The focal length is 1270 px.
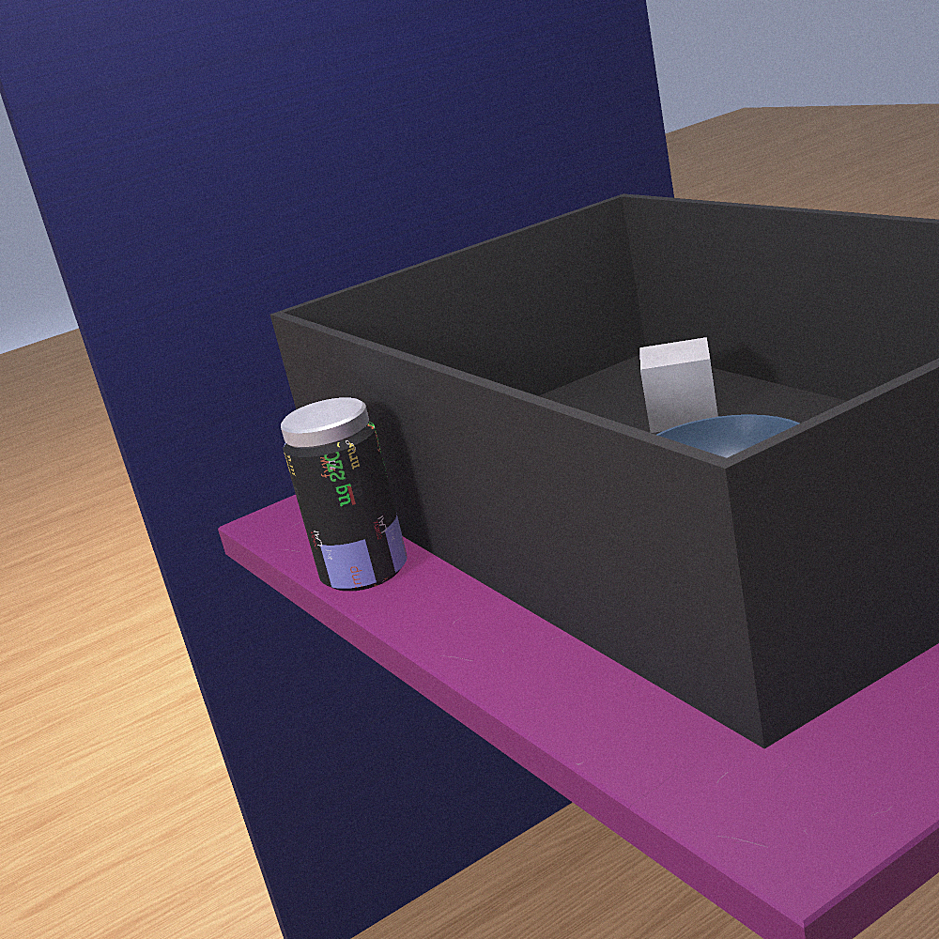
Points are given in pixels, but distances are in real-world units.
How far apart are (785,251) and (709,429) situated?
194mm

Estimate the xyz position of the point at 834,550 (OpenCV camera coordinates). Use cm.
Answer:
(19.8, 4.4, 68.8)

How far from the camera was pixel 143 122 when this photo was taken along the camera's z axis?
1240 millimetres

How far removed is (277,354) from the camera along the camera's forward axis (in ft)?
4.496

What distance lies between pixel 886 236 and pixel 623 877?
3.039 ft

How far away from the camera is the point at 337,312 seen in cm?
115.4

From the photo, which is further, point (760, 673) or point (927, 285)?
point (927, 285)

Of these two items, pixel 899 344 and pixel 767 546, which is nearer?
pixel 767 546

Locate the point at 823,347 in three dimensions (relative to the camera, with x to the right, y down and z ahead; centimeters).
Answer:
(31.1, -10.7, 111.4)

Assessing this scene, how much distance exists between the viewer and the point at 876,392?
2.242ft

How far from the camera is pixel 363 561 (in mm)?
961

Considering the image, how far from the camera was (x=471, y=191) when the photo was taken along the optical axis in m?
1.457

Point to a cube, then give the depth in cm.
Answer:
(677, 383), 111.7 cm

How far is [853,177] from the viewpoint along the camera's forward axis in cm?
484.6

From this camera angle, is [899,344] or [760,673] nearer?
[760,673]

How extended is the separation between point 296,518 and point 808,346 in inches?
18.96

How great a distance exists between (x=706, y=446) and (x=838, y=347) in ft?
0.549

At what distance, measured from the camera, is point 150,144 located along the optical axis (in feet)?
4.096
